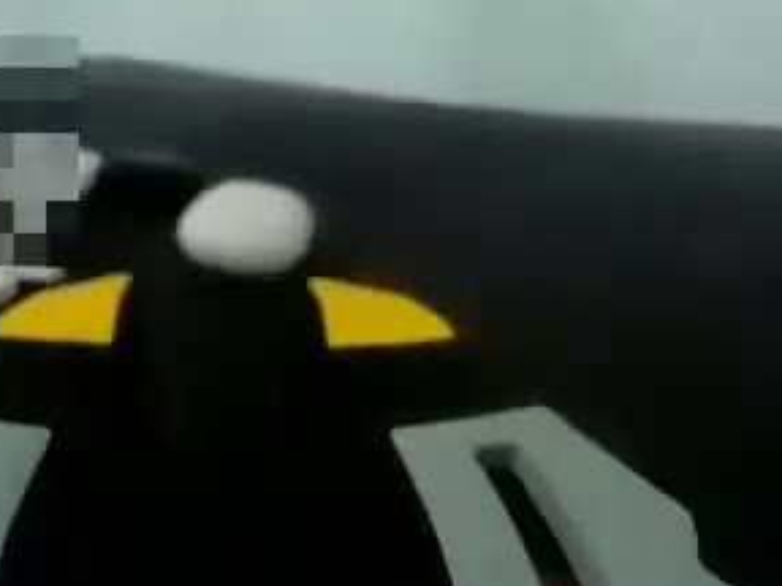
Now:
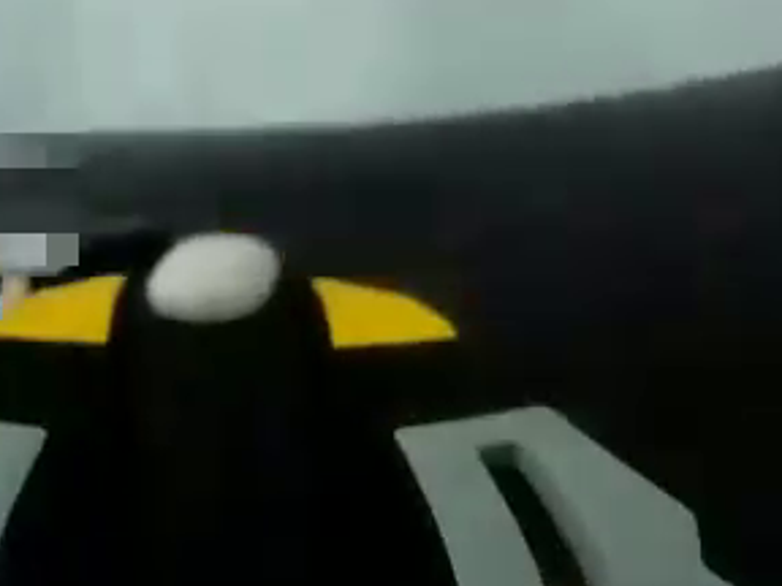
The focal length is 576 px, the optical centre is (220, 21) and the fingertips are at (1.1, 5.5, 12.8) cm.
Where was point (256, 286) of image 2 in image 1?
[293, 242]
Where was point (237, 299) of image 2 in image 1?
[273, 254]
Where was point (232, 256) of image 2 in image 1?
[267, 207]
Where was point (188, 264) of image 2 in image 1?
[221, 211]
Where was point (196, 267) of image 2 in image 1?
[230, 215]
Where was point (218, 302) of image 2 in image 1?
[254, 255]
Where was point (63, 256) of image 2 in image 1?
[83, 182]
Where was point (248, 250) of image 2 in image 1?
[284, 203]
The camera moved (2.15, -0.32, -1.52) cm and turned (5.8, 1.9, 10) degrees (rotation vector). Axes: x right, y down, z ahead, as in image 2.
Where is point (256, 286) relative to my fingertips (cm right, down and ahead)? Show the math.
Same point in image 1: (293, 242)
Lens distortion: noticeable, but triangulation still works here
Without the rotation = (293, 242) rotated by (-5.8, -1.9, -10) degrees = (320, 295)
Disparity in x = 320 - 256 = 64 px
Pixels from centre = 320 - 220 = 100 px
Depth = (focal length · move right - pixels from centre · move ahead) / disparity = (576 · 2.15 - 100 · (-1.52)) / 64 = (1238.4 - (-152)) / 64 = 1390.4 / 64 = 21.7 cm
Right of the camera ≈ 1.5 cm
Down from the camera ≈ 10.8 cm
Offset = (right, down, depth) - fingertips = (1.5, 10.8, 21.7) - (1.1, 5.5, 12.8) = (0.4, 5.3, 8.9) cm
Between the fingers? no
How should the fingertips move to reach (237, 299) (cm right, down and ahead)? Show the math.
Same point in image 1: (273, 254)
Lens distortion: noticeable, but triangulation still works here
Without the rotation = (273, 254) rotated by (-5.8, -1.9, -10) degrees = (302, 312)
Disparity in x = 302 - 237 = 65 px
Pixels from centre = 302 - 220 = 82 px
Depth = (focal length · move right - pixels from centre · move ahead) / disparity = (576 · 2.15 - 82 · (-1.52)) / 65 = (1238.4 - (-124.64)) / 65 = 1363.04 / 65 = 21.0 cm
Right of the camera ≈ 0.7 cm
Down from the camera ≈ 11.1 cm
Offset = (right, down, depth) - fingertips = (0.7, 11.1, 21.0) - (1.1, 5.5, 12.8) = (-0.4, 5.6, 8.2) cm
Between the fingers? no
